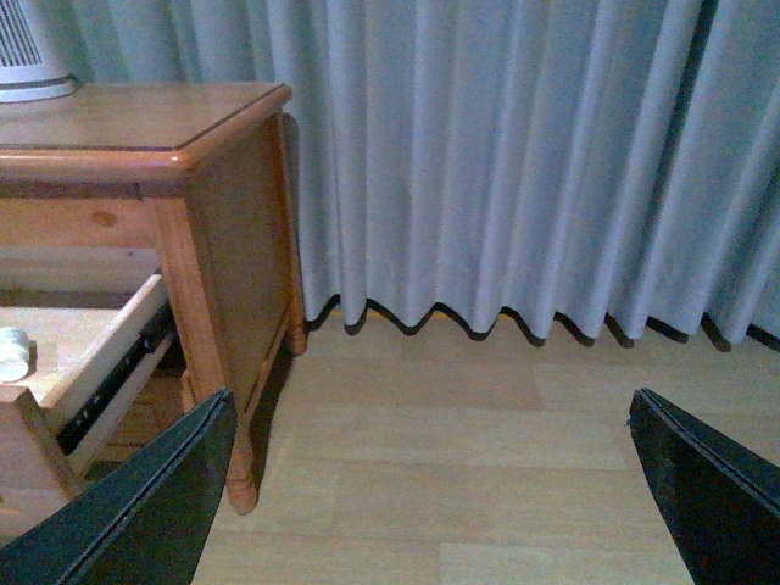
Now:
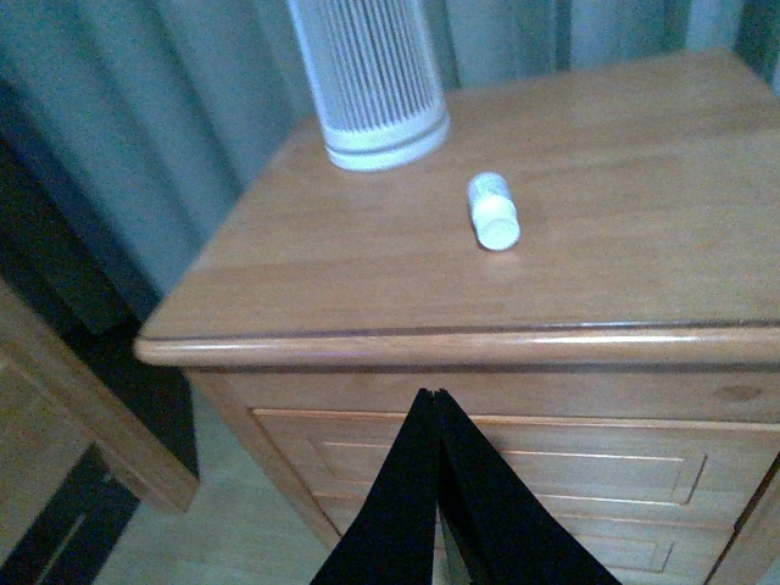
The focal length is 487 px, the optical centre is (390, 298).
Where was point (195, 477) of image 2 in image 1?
hidden
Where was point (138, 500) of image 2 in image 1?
out of view
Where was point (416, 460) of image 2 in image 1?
on the gripper
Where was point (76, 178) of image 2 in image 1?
out of view
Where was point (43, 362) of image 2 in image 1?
out of view
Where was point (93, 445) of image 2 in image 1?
out of view
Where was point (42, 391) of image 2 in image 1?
out of view
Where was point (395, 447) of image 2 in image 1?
on the gripper
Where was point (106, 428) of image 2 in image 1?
out of view
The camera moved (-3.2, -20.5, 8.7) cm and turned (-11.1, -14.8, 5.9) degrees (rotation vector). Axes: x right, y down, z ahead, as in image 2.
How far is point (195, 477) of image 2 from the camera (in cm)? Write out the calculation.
Same point in image 1: hidden, so can't triangulate
Depth by eye: about 83.0 cm
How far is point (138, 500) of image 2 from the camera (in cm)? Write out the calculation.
Same point in image 1: out of view, so can't triangulate
Depth by eye: about 83.9 cm
